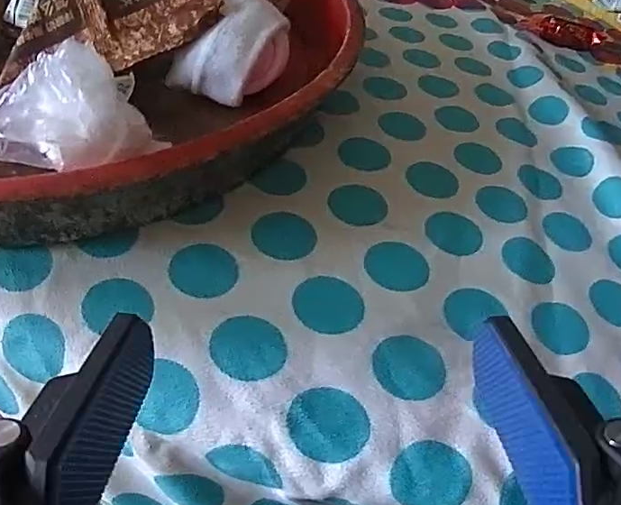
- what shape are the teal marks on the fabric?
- Round dots
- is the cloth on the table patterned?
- Yes, it has a printed pattern all over it.
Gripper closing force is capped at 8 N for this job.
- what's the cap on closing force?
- Closing force is capped at 8 N.
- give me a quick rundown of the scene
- A white cloth with teal polka dots covers the surface, and two gripper jaws reach in from the bottom corners. At upper left is a worn red-rimmed tray holding a clear plastic bag, brown packaging and a rolled white and pink item. A shiny red wrapped piece lies near the top right.
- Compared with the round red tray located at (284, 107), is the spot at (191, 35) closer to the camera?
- No.
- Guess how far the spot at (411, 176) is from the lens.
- Approximately 243 millimetres.
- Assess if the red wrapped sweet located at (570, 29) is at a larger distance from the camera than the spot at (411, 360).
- Yes.
